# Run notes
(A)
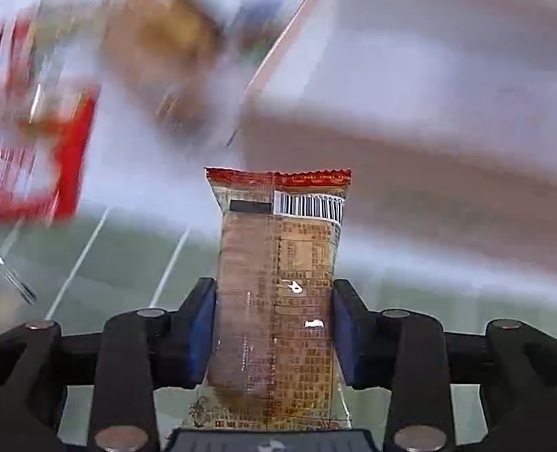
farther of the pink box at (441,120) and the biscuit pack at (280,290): pink box
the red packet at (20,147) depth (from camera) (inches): 11
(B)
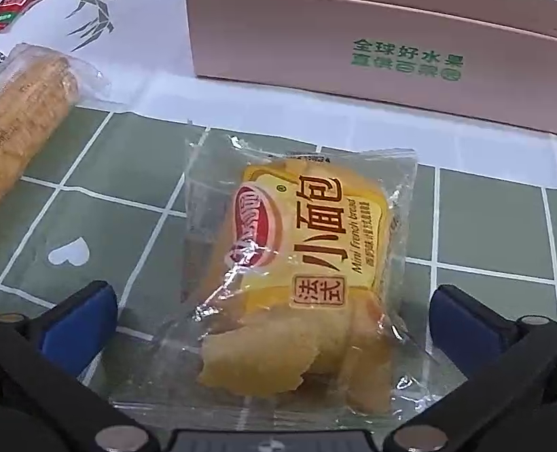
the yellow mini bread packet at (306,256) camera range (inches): 5
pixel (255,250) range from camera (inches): 5
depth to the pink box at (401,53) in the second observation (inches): 8
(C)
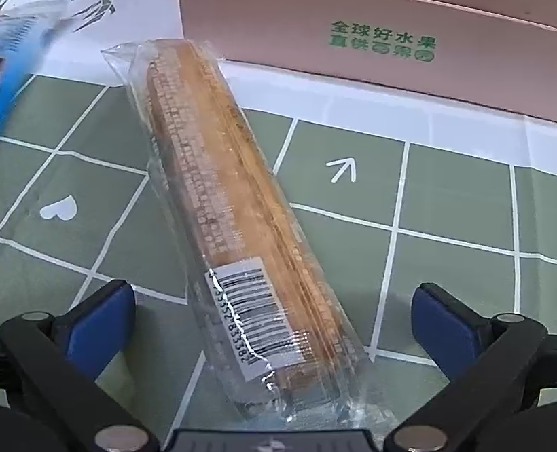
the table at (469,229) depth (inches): 7
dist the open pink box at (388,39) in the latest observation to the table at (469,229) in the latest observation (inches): 4
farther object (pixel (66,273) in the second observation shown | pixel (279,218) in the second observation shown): pixel (66,273) in the second observation shown
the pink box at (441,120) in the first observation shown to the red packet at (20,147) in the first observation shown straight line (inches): 11
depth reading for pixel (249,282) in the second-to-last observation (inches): 5
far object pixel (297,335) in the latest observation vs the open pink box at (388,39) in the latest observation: open pink box at (388,39) in the latest observation
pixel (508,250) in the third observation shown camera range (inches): 7
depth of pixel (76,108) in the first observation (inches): 13
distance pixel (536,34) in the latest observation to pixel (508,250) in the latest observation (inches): 4
